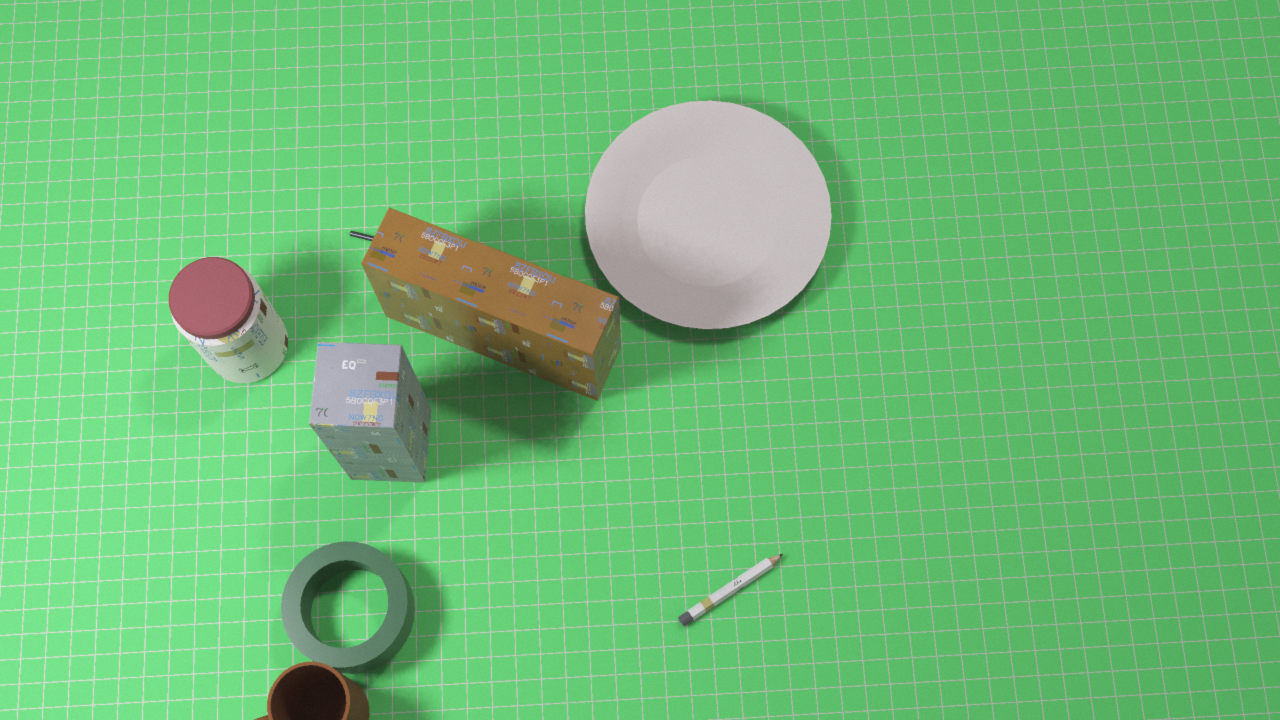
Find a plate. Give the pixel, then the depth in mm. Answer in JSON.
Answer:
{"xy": [708, 214], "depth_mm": 1544}

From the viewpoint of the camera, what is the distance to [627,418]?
4.882ft

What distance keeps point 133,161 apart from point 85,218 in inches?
2.85

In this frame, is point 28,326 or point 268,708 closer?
point 268,708

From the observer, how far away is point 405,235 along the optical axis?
138.9 cm

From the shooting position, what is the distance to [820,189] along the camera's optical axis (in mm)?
1531

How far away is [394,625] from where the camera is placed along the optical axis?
138.3 centimetres

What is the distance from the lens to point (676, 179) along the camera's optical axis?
1555 millimetres

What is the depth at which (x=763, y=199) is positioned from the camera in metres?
1.549

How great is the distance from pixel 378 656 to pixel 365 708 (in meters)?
0.049

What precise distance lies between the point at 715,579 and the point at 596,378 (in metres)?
0.210

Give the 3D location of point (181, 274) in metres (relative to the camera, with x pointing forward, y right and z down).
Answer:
(1.382, -0.394, -0.074)

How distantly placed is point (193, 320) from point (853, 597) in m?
0.626

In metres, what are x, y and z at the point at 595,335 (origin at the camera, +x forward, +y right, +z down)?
(1.362, -0.038, -0.021)

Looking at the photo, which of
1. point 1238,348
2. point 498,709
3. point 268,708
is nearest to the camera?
point 268,708

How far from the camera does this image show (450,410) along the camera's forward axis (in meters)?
1.490

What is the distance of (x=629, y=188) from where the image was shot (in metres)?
1.547
